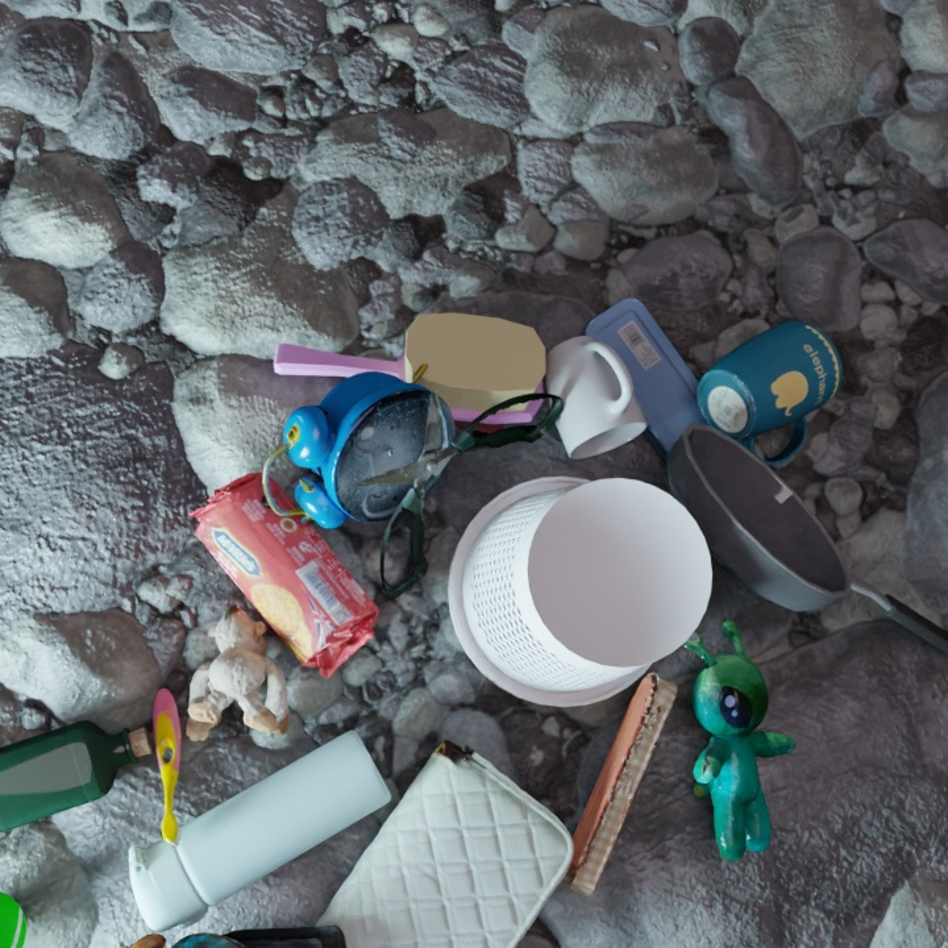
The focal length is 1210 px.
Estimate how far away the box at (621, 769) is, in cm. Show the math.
Edge pixels: (660, 678), (573, 889)
True size across the line of sight ≈ 18.6 cm
Size in the image = √((660 − 573)² + (889 − 678)²) = 228 px
Depth = focal length × true size / size in the image = 1210 × 18.6 / 228 = 98.7 cm
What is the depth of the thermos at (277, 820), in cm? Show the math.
Edge pixels: (135, 900), (379, 770)
True size across the line of sight ≈ 21.6 cm
Size in the image = √((379 − 135)² + (900 − 770)²) = 276 px
Depth = focal length × true size / size in the image = 1210 × 21.6 / 276 = 94.7 cm
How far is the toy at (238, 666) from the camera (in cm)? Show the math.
Edge pixels: (239, 608), (192, 741)
True size across the line of sight ≈ 11.3 cm
Size in the image = √((239 − 192)² + (741 − 608)²) = 141 px
Depth = focal length × true size / size in the image = 1210 × 11.3 / 141 = 97.0 cm
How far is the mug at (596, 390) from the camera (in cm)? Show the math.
Edge pixels: (571, 338), (609, 451)
True size across the line of sight ≈ 10.0 cm
Size in the image = √((609 − 571)² + (451 − 338)²) = 119 px
Depth = focal length × true size / size in the image = 1210 × 10.0 / 119 = 101.7 cm
